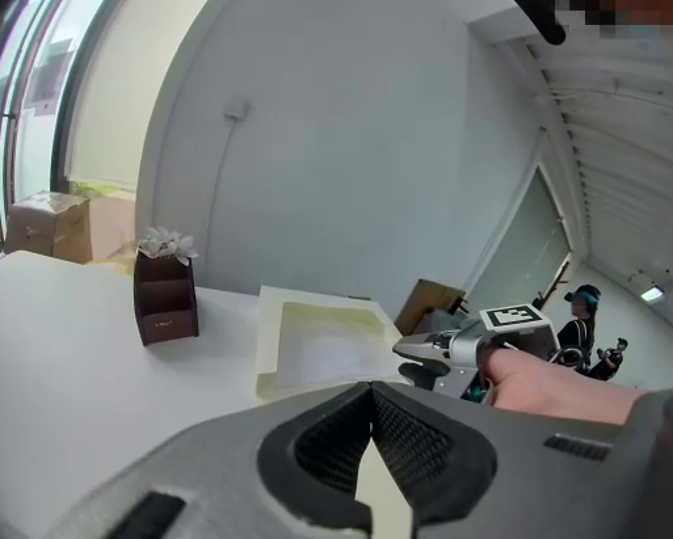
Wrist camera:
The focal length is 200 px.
Answer this for the image: pixel (x=340, y=256) closer to the camera than pixel (x=383, y=156)?
=> no
Pixel (x=505, y=210) farther than pixel (x=550, y=341) by, in m? Round it.
=> 1.2
Checking: how far is pixel (x=465, y=249) from my camera right now, in m? Round it.
=> 1.4
how far away is pixel (x=500, y=240) from pixel (x=340, y=256)
Answer in m. Round it.
=> 1.5
Between pixel (x=383, y=156) and pixel (x=550, y=341), what's the distance, in m? Round it.
=> 1.1
Give me the direct distance from pixel (x=416, y=308) to pixel (x=465, y=249). Answer in m. Round it.
=> 0.6
